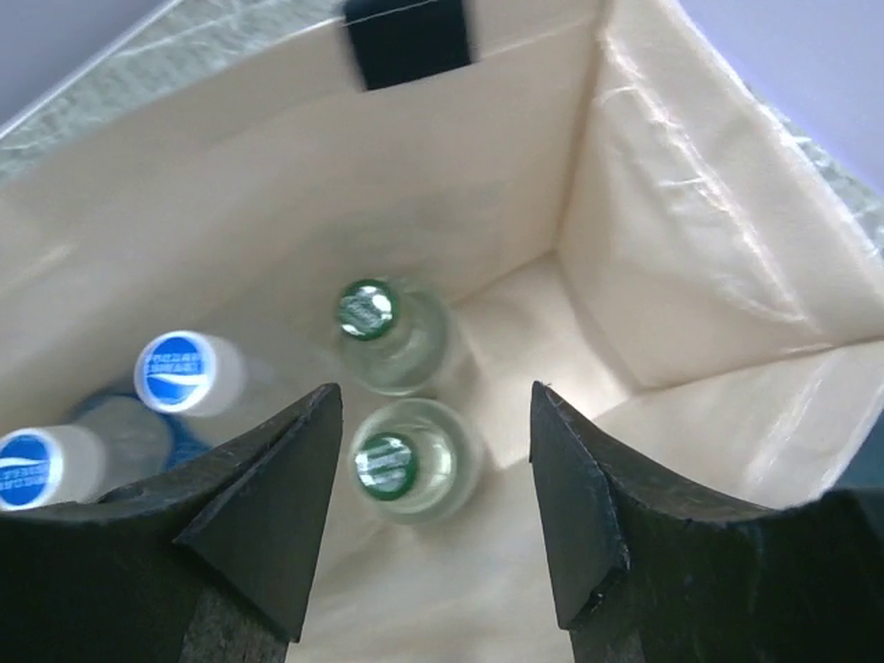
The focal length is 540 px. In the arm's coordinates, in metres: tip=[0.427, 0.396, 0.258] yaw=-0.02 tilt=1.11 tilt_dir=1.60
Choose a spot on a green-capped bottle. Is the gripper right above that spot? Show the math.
Green-capped bottle: pixel (416, 455)
Where the gripper would land: (470, 422)
Gap right in the picture ≈ -0.018 m
Gap up in the picture ≈ -0.016 m
Picture right, in the arm's axes = (cos(yaw), sin(yaw)) = (cos(-0.02), sin(-0.02)) = (1.000, -0.020)
Picture up, in the arm's axes = (-sin(yaw), cos(yaw)) = (0.020, 1.000)
Move = gap right × picture right + gap up × picture up = -0.018 × (1.000, -0.020) + (-0.016) × (0.020, 1.000) = (-0.018, -0.016) m
New position = tip + move = (0.427, 0.396) + (-0.018, -0.016) = (0.409, 0.380) m
Length of the move = √((-0.018)² + (-0.016)²) = 0.024 m
Lined up (within 0.02 m)? 0.024 ≥ 0.02, so no
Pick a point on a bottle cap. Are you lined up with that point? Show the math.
Bottle cap: pixel (369, 303)
Where the gripper would land: (470, 422)
Gap right in the picture ≈ -0.038 m
Gap up in the picture ≈ 0.046 m
Picture right, in the arm's axes = (cos(yaw), sin(yaw)) = (cos(-0.02), sin(-0.02)) = (1.000, -0.020)
Picture up, in the arm's axes = (-sin(yaw), cos(yaw)) = (0.020, 1.000)
Move = gap right × picture right + gap up × picture up = -0.038 × (1.000, -0.020) + 0.046 × (0.020, 1.000) = (-0.037, 0.047) m
New position = tip + move = (0.427, 0.396) + (-0.037, 0.047) = (0.390, 0.443) m
Length of the move = √((-0.037)² + 0.047²) = 0.060 m
Lined up (within 0.02 m)? 0.060 ≥ 0.02, so no
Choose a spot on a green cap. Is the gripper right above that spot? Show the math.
Green cap: pixel (384, 459)
Where the gripper would land: (470, 422)
Gap right in the picture ≈ -0.030 m
Gap up in the picture ≈ -0.018 m
Picture right, in the arm's axes = (cos(yaw), sin(yaw)) = (cos(-0.02), sin(-0.02)) = (1.000, -0.020)
Picture up, in the arm's axes = (-sin(yaw), cos(yaw)) = (0.020, 1.000)
Move = gap right × picture right + gap up × picture up = -0.030 × (1.000, -0.020) + (-0.018) × (0.020, 1.000) = (-0.030, -0.017) m
New position = tip + move = (0.427, 0.396) + (-0.030, -0.017) = (0.397, 0.379) m
Length of the move = √((-0.030)² + (-0.017)²) = 0.034 m
Lined up (within 0.02 m)? 0.034 ≥ 0.02, so no
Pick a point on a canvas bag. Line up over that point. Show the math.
Canvas bag: pixel (627, 235)
Where the gripper would land: (470, 422)
Gap right in the picture ≈ 0.069 m
Gap up in the picture ≈ 0.070 m
Picture right, in the arm's axes = (cos(yaw), sin(yaw)) = (cos(-0.02), sin(-0.02)) = (1.000, -0.020)
Picture up, in the arm's axes = (-sin(yaw), cos(yaw)) = (0.020, 1.000)
Move = gap right × picture right + gap up × picture up = 0.069 × (1.000, -0.020) + 0.070 × (0.020, 1.000) = (0.070, 0.069) m
New position = tip + move = (0.427, 0.396) + (0.070, 0.069) = (0.497, 0.465) m
Length of the move = √(0.070² + 0.069²) = 0.098 m
Lined up before the move (within 0.02 m)? 0.098 ≥ 0.02, so no
